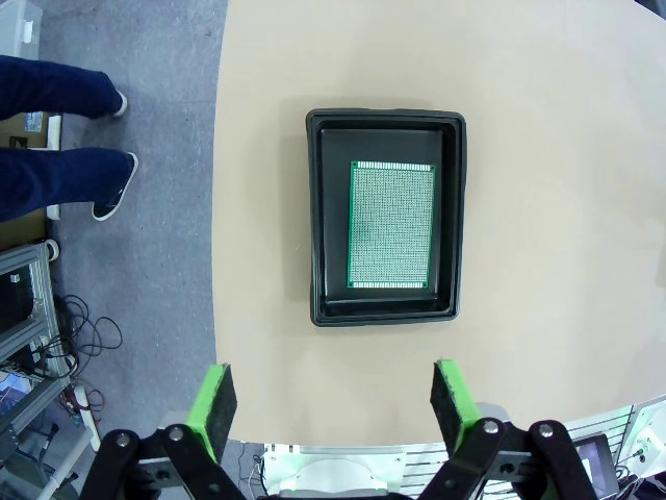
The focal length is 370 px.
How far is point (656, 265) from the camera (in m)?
0.37
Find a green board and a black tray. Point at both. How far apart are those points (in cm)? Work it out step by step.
Green board: at (391, 197), depth ≈ 34.2 cm
Black tray: at (343, 135), depth ≈ 32.7 cm
Offset in the image plane ≈ 7.0 cm
Depth offset = 34.2 − 32.7 = 1.5 cm
Straight-line distance = √(offset in the image plane² + depth offset²) = √(7.0² + 1.5²) = 7.2 cm
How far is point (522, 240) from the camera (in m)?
0.36
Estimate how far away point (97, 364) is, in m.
1.32
